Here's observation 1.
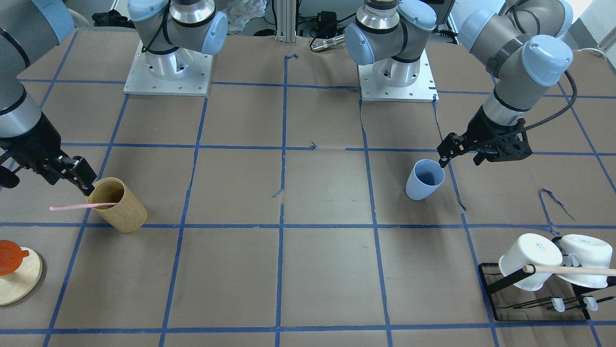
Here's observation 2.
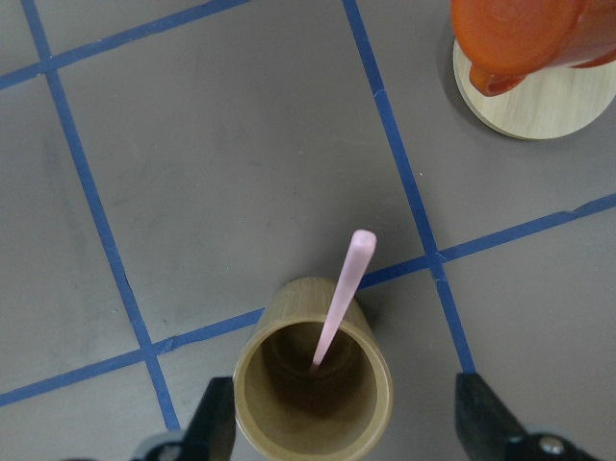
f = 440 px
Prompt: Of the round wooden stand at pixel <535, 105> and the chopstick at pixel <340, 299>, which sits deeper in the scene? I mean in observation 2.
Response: the round wooden stand

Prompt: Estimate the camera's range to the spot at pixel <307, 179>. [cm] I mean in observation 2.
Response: roughly 34.6 cm

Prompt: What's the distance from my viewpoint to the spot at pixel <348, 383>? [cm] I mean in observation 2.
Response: roughly 30.8 cm

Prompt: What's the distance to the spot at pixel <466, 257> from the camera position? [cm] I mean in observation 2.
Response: roughly 34.7 cm

